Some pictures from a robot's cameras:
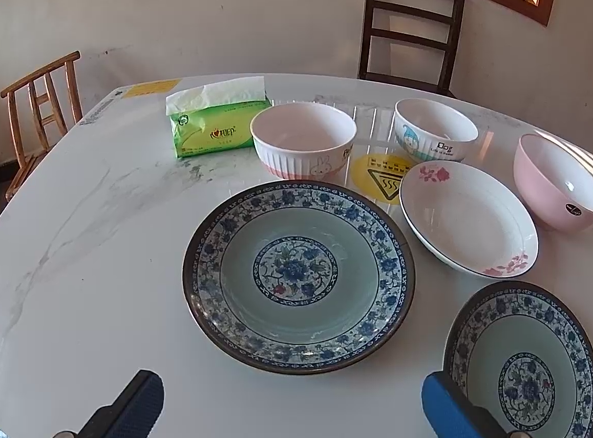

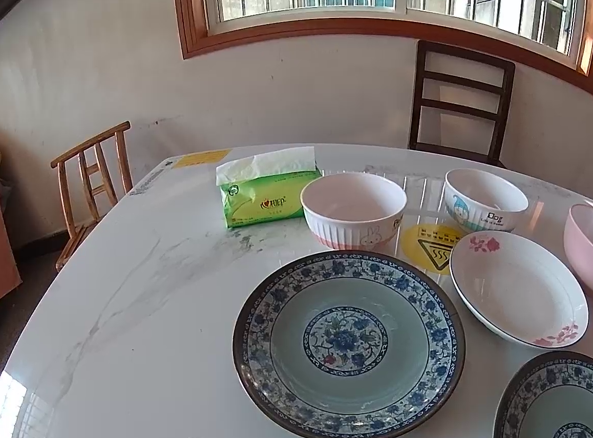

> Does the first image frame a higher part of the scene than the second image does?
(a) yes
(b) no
b
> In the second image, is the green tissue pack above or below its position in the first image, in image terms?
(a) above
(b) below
b
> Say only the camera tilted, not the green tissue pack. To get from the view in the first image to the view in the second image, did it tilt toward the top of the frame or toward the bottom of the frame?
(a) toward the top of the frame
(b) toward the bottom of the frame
a
